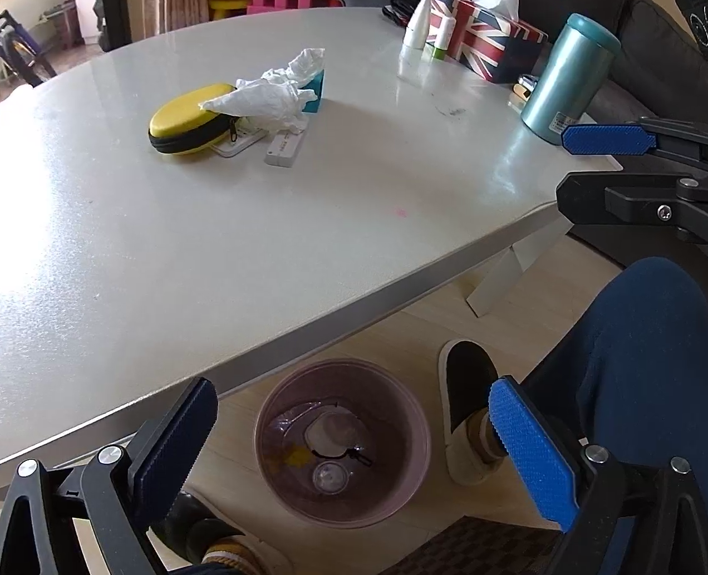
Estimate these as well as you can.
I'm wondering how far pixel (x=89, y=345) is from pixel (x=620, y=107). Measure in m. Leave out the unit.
1.053

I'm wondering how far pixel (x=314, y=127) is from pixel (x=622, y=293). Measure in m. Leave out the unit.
0.297

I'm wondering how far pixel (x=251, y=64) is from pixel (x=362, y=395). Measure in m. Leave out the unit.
0.483

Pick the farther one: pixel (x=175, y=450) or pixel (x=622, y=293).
pixel (x=622, y=293)

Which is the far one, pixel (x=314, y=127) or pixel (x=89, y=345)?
pixel (x=314, y=127)

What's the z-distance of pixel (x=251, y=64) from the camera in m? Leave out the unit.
0.316

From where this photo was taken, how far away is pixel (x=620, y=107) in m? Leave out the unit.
0.580

